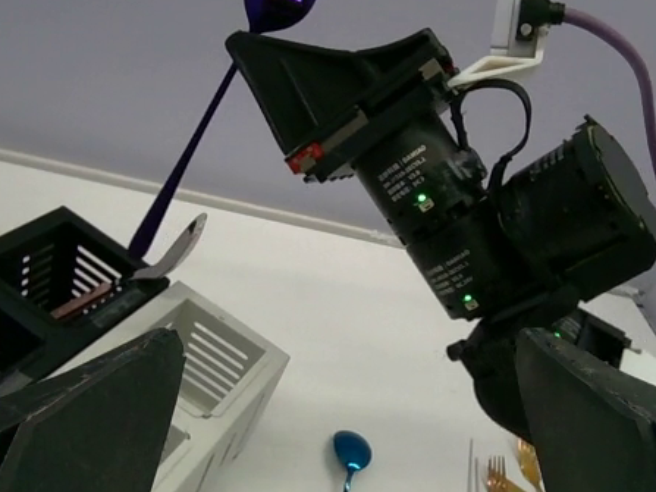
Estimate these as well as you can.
1. The white caddy @ column 213, row 357 is how far from the camera?
18.0 inches
2. Tell me: pixel column 87, row 307 or pixel column 157, row 372, which is nearer the camera?
pixel column 157, row 372
3. How far away does pixel column 482, row 456 sit from the point where this was shot?
23.4 inches
